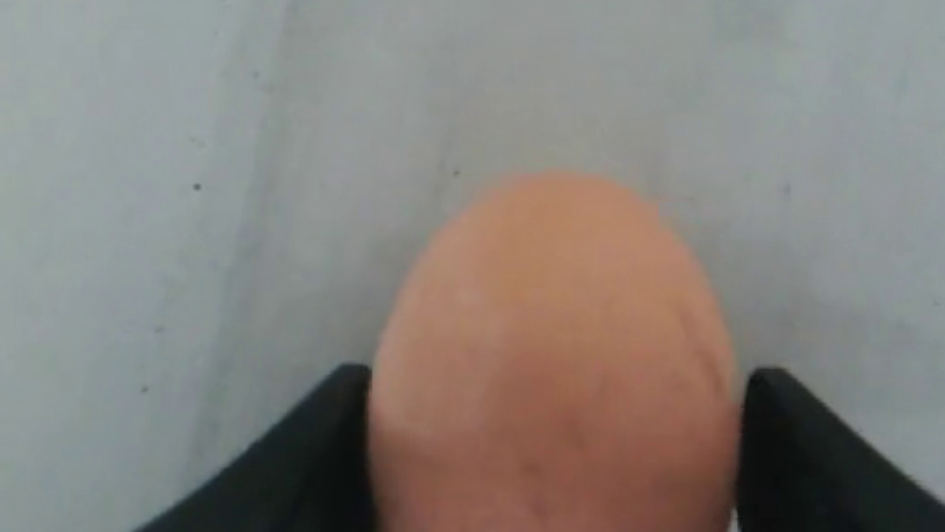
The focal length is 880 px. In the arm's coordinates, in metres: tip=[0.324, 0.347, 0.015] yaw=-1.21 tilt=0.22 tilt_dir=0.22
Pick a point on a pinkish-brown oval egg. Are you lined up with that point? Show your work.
Pinkish-brown oval egg: at (552, 394)
Spot straight below the gripper: (566, 430)
Error right in the picture: about -0.003 m
Error up in the picture: about 0.014 m
Picture right, in the arm's axes = (cos(yaw), sin(yaw)) = (cos(-1.21), sin(-1.21)) = (0.353, -0.936)
Picture up, in the arm's axes = (-sin(yaw), cos(yaw)) = (0.936, 0.353)
Move = error right * picture right + error up * picture up = -0.003 * (0.353, -0.936) + 0.014 * (0.936, 0.353) = (0.012, 0.008) m
Goal = tip + move = (0.324, 0.347) + (0.012, 0.008) = (0.336, 0.355) m
Length of the move = sqrt(0.012^2 + 0.008^2) = 0.014 m
Lined up (within 0.02 m)? 0.014 < 0.02, so yes
